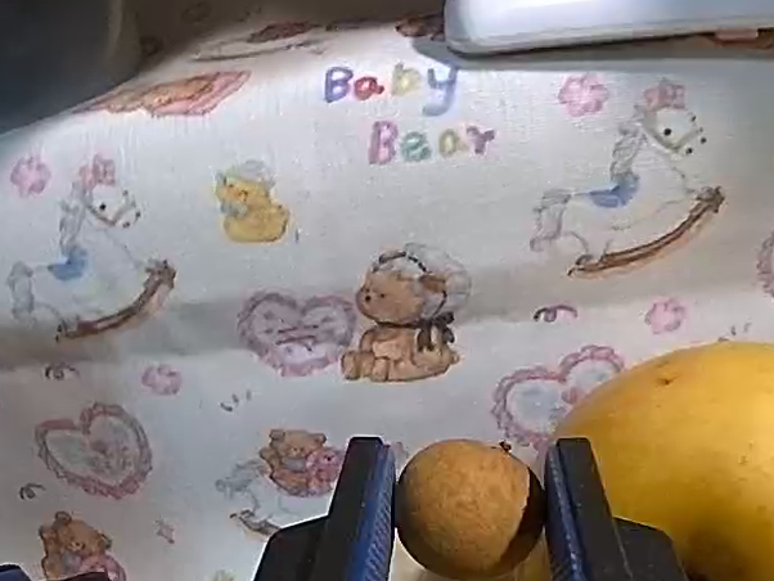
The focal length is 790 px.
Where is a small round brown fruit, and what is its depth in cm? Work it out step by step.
Position in the image: (471, 505)
Edge pixels: (469, 441), (469, 579)
Size in pixels = 579 - 441 = 138 px
Actual size ≈ 2.1 cm
Depth = focal length · actual size / size in pixels = 790 · 2.1 / 138 = 12.0 cm
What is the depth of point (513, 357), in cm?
20.0
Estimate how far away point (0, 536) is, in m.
0.211
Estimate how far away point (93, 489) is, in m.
0.206
